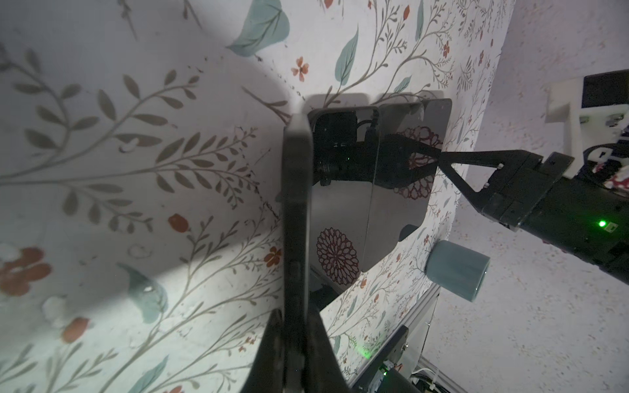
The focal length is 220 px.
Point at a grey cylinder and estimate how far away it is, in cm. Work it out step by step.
Position in the image: (456, 269)
Edges: (447, 289), (464, 247)
Apparent size = √((464 − 447)² + (289 − 247)²) = 45 px
Real size ≈ 7.3 cm
Depth = focal length × real size / apparent size = 220 × 7.3 / 45 = 35.7 cm
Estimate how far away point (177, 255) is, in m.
0.100
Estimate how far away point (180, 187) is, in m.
0.093
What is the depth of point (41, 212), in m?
0.068
